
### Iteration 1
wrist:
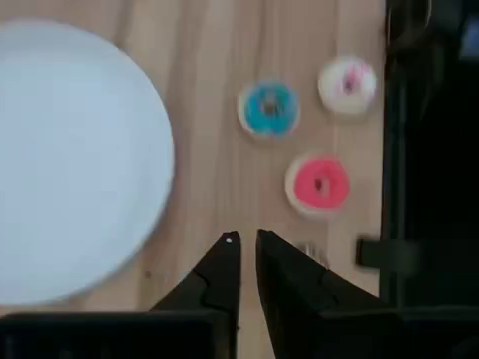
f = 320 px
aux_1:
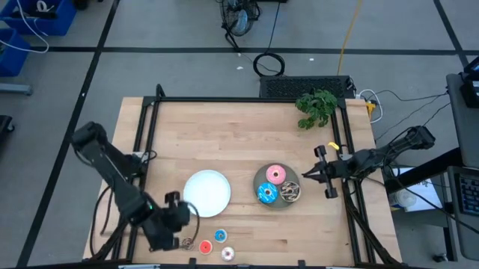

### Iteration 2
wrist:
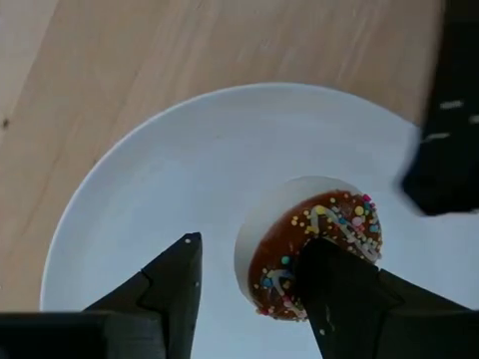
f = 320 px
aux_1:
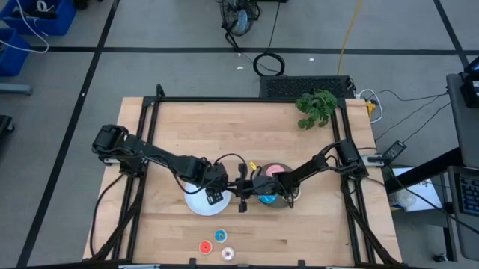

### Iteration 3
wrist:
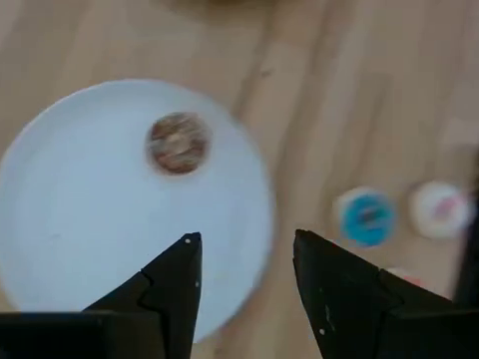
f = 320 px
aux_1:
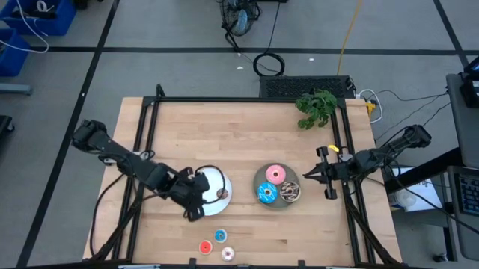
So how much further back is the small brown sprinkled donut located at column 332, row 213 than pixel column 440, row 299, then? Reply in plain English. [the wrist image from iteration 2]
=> Roughly 0.037 meters.
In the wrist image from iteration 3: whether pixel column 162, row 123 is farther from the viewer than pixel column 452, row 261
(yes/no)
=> No.
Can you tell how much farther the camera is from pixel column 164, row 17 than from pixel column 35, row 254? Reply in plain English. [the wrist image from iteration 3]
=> Roughly 0.056 meters.
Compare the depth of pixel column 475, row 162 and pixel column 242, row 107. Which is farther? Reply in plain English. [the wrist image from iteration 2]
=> I'd go with pixel column 242, row 107.
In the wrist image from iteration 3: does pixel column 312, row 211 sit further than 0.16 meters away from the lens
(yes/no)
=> Yes.
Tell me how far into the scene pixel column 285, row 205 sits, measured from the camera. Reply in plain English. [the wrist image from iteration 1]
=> The depth is 0.263 meters.
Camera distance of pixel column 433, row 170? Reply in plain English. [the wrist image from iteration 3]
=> The depth is 0.310 meters.
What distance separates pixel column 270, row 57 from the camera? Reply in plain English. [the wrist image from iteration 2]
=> 0.153 meters, roughly.
